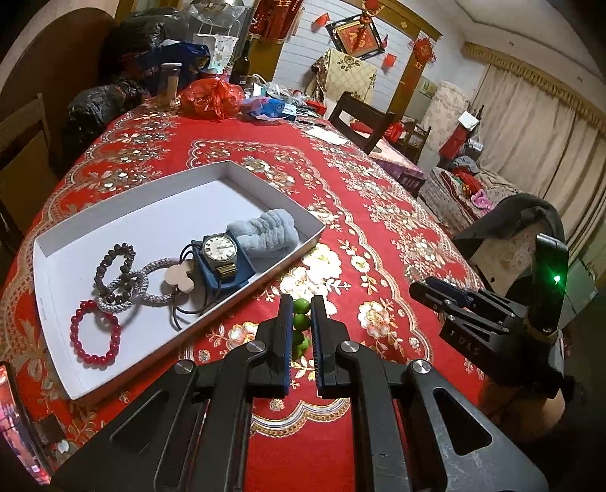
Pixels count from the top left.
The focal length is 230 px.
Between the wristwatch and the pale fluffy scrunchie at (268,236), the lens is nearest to the wristwatch.
